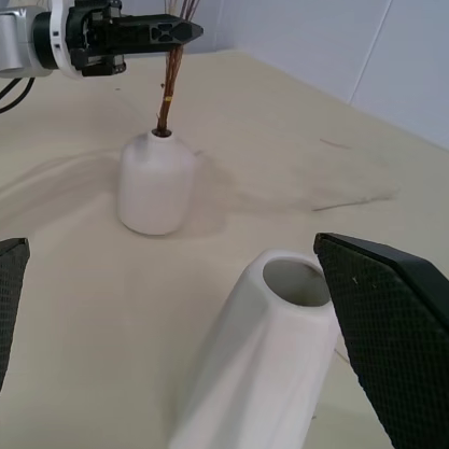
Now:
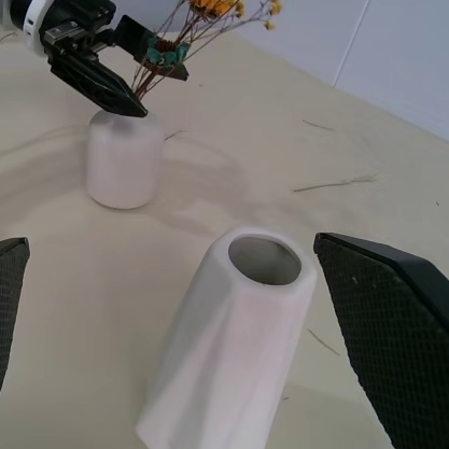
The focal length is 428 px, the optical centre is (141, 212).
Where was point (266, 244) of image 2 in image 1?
[297, 267]
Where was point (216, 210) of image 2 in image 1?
[238, 230]
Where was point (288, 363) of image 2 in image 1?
[320, 381]
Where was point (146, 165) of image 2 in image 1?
[171, 187]
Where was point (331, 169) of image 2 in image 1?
[349, 188]
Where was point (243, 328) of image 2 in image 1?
[279, 348]
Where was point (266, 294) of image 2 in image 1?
[300, 315]
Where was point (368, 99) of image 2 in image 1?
[384, 117]
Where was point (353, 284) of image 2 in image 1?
on the gripper
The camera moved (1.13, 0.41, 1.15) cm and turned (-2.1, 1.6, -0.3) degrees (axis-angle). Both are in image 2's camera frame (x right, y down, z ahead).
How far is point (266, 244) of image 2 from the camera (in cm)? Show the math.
Match in image 1: (297, 267)
Lens distortion: small
Without the rotation = (297, 267) rotated by (2.1, -1.6, 0.3) degrees = (283, 251)
Disparity in x = 283 - 266 = 17 px
Pixels from centre = 283 - 141 = 142 px
Depth = (focal length * move right - pixels from centre * move ahead) / disparity = (428 * 1.13 - 142 * 1.15) / 17 = (483.64 - 163.3) / 17 = 320.34 / 17 = 18.8 cm
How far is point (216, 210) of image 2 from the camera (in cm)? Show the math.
Match in image 1: (238, 230)
Lens distortion: small
Without the rotation = (238, 230) rotated by (2.1, -1.6, 0.3) degrees = (225, 215)
Disparity in x = 225 - 216 = 9 px, too small to triangulate
Depth ≈ 42.1 cm
